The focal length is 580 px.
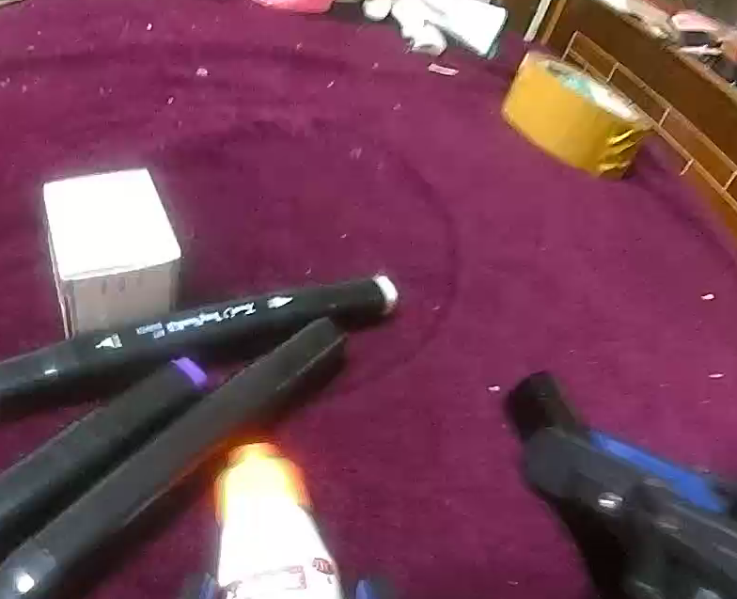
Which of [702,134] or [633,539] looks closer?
[633,539]

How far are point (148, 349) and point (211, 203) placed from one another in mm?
94

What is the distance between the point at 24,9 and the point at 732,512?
1.766 ft

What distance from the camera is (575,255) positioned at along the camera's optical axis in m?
0.30

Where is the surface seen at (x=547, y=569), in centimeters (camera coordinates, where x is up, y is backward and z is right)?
(-7.7, -15.5, 5.7)

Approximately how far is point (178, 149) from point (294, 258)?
0.09 m

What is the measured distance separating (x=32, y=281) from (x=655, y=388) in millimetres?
258

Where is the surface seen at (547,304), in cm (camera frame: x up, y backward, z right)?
(0.1, -25.3, 8.0)

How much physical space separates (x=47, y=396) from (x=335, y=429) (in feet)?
0.27

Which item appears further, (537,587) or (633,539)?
(537,587)

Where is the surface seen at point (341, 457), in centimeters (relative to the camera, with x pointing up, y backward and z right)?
(-4.5, -16.1, -0.7)

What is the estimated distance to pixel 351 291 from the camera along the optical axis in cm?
19.6

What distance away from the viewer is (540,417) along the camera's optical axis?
18.1 centimetres

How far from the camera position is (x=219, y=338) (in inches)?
6.47

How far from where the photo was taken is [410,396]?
18.7 cm

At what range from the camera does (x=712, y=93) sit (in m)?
0.92

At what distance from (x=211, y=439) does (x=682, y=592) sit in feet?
0.38

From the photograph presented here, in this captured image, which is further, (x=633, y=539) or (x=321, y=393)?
(x=321, y=393)

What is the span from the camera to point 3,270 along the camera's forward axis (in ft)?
0.57

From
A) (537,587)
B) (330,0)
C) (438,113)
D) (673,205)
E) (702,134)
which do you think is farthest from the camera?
(702,134)

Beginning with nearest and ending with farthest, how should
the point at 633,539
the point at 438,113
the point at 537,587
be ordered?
the point at 633,539, the point at 537,587, the point at 438,113

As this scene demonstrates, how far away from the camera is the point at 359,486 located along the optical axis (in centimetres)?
15.6

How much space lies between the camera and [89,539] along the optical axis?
10.9 centimetres
